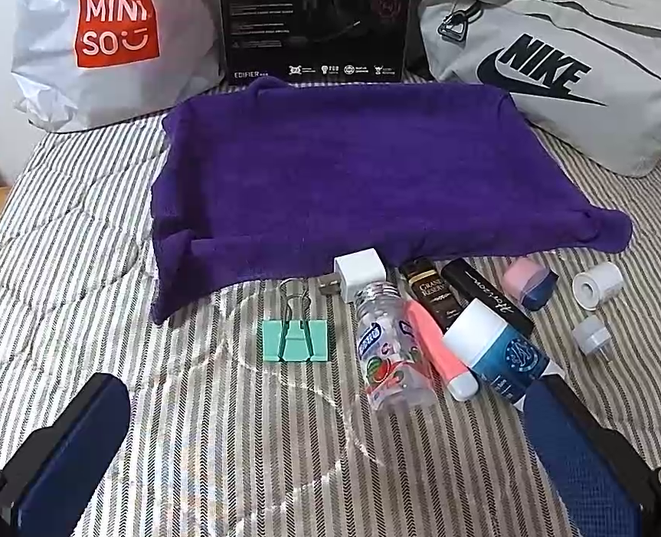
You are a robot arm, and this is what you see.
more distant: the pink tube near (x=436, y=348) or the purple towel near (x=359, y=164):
the purple towel
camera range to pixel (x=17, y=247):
36 cm
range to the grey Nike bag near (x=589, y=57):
38 cm
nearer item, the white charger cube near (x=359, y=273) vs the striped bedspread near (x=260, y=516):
the striped bedspread
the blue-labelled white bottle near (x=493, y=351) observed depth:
26 cm
